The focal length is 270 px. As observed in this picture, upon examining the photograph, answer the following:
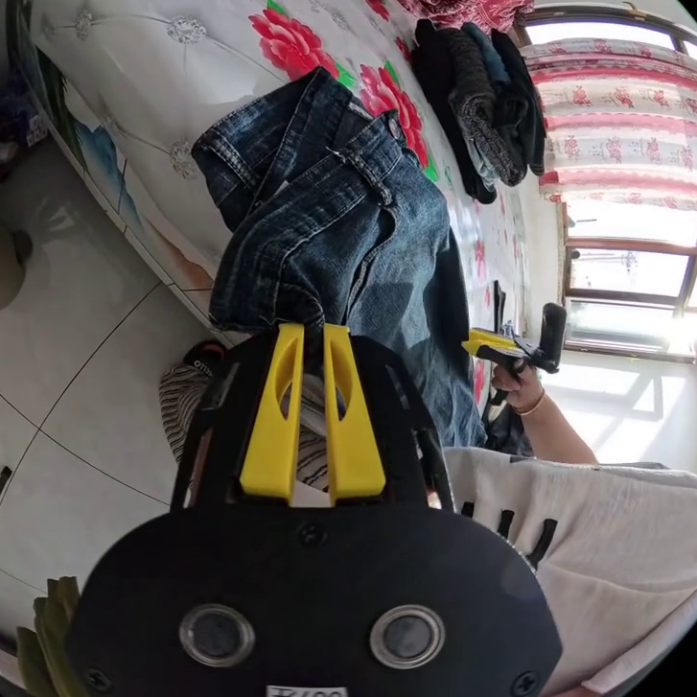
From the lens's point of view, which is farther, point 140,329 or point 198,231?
point 140,329

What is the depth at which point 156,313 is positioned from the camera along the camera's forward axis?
0.778 meters

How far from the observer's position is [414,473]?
2.70 inches

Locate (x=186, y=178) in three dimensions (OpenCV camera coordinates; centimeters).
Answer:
(-13.3, -14.0, 16.9)

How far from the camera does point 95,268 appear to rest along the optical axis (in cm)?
58.3

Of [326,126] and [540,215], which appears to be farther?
[540,215]

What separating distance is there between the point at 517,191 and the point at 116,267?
8.018 ft

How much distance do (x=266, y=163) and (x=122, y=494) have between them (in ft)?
3.870

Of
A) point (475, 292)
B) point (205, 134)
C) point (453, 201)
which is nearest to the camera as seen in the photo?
point (205, 134)

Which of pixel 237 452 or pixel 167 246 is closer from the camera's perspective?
pixel 237 452

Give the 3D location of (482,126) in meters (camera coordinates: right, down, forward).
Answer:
(0.322, -0.486, 0.437)

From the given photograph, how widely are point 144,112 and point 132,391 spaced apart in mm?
911

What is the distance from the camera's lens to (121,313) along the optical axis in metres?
0.676

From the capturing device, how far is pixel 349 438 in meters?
0.076

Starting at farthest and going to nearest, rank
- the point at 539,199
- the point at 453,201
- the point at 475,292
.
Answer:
the point at 539,199 → the point at 475,292 → the point at 453,201

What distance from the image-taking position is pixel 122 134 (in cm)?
14.1

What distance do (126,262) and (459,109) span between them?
3.432 feet

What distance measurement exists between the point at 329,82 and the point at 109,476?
1213mm

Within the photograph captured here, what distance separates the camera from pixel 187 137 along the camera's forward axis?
0.141m

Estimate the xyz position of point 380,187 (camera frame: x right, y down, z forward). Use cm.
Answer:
(2.8, -12.8, 19.2)

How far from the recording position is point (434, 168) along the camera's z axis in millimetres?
449

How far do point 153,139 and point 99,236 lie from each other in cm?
78.9

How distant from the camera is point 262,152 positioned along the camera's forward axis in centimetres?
15.8
